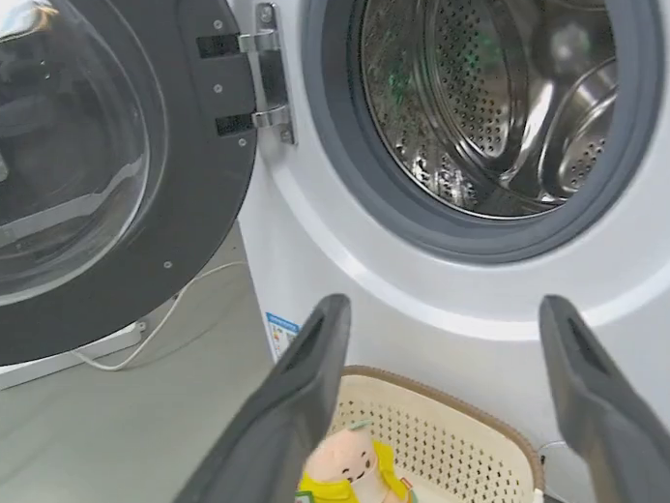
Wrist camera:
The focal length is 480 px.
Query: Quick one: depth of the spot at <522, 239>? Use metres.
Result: Maybe 0.414 m.
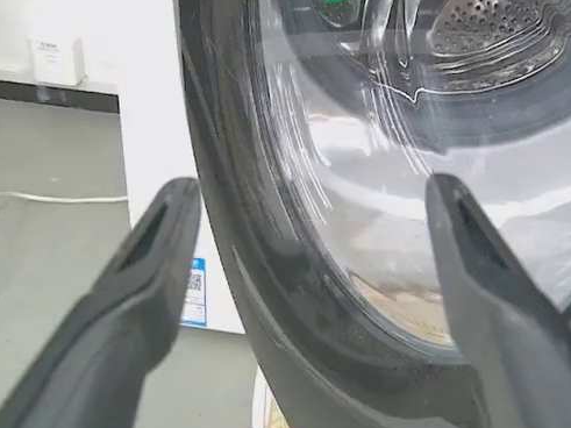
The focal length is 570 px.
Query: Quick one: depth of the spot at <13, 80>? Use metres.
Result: Maybe 1.209 m.
